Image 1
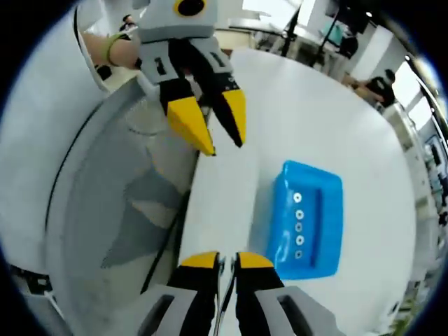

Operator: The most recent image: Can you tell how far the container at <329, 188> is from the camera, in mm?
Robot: 227
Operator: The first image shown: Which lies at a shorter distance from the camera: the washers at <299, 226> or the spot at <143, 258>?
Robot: spot at <143, 258>
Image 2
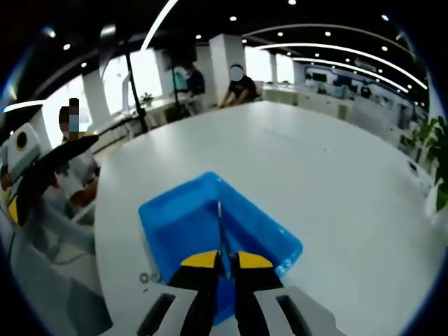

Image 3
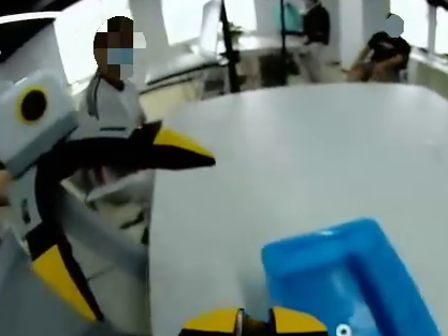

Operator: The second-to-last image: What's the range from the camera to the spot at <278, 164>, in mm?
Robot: 316
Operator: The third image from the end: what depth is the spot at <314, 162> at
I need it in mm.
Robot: 270
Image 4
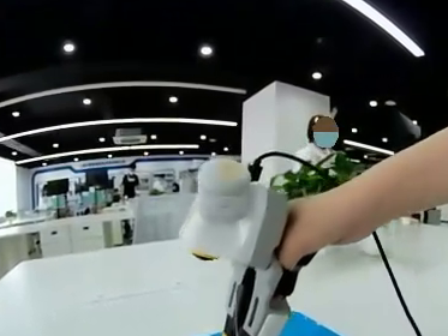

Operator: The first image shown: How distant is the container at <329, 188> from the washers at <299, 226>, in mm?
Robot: 93
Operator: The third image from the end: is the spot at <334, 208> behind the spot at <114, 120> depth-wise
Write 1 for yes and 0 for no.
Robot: 0
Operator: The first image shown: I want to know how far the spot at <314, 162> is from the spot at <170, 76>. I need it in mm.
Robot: 295
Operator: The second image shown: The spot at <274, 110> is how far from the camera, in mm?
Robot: 761
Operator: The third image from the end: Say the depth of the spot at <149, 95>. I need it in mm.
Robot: 2247
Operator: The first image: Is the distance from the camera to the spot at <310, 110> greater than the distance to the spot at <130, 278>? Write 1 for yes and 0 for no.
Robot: 1
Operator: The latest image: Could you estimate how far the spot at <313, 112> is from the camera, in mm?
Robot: 3407
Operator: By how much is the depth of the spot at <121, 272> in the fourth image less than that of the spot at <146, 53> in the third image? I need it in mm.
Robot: 2886
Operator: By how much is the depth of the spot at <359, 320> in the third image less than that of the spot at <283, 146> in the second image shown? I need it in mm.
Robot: 232
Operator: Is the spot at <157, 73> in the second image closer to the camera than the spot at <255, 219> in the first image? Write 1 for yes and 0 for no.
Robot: 0
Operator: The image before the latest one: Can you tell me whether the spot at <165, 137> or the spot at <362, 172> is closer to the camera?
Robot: spot at <165, 137>
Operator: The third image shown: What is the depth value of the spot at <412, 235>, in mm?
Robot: 209
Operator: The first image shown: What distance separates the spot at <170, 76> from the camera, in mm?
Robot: 88
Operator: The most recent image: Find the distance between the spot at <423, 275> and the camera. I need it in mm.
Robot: 457
